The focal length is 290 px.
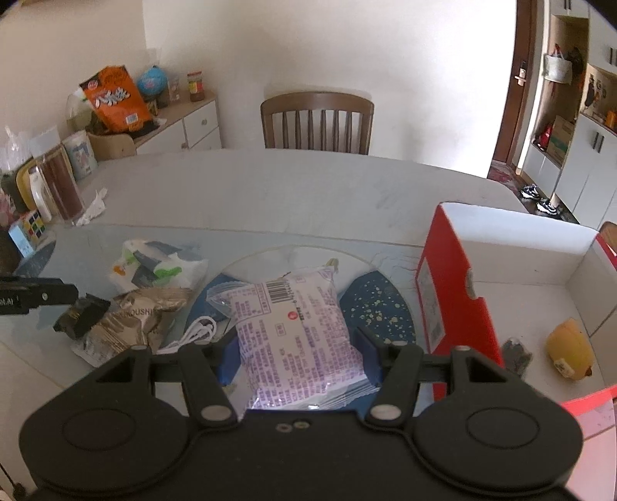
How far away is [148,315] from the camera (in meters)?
0.23

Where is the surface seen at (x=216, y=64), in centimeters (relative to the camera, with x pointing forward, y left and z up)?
(100.6, 38.1, 88.0)

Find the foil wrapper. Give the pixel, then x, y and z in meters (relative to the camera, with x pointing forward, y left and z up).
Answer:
(131, 320), at (0.228, 0.158, -0.053)

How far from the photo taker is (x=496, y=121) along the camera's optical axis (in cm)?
94.7

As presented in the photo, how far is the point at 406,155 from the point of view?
3.889 feet

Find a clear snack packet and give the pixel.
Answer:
(297, 332)

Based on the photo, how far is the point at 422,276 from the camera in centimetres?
30.1

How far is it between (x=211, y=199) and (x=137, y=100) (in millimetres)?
496

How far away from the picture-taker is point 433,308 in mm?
262

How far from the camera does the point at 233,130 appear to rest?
1.23 m

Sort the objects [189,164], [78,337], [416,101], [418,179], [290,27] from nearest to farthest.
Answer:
1. [78,337]
2. [418,179]
3. [189,164]
4. [290,27]
5. [416,101]

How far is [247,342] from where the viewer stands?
0.13 metres

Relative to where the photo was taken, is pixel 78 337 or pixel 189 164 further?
pixel 189 164

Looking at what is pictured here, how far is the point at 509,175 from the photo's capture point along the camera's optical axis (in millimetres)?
2273

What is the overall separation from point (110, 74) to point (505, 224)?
2.998 ft

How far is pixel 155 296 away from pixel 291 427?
0.814ft

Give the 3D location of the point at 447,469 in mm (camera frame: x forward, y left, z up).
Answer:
(36, -26, -37)

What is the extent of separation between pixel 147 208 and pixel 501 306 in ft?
1.91

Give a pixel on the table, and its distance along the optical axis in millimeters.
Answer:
(270, 185), 499 millimeters

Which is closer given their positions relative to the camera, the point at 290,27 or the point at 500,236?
the point at 500,236
